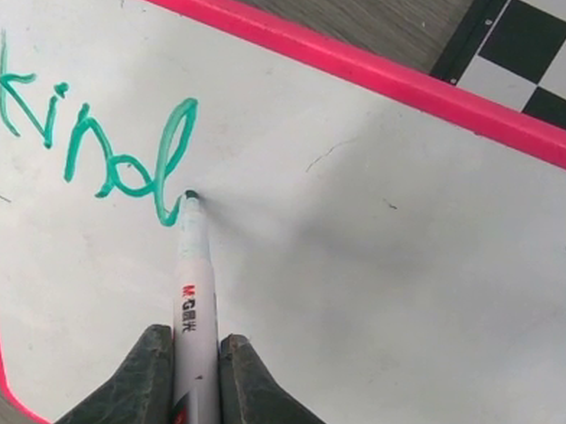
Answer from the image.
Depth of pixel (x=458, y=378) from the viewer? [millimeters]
192 mm

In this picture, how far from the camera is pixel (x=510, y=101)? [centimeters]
35.4 cm

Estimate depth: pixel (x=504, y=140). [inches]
5.6 in

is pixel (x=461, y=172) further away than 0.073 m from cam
yes

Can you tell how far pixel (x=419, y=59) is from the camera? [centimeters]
37.7 cm

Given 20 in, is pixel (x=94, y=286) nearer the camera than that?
yes

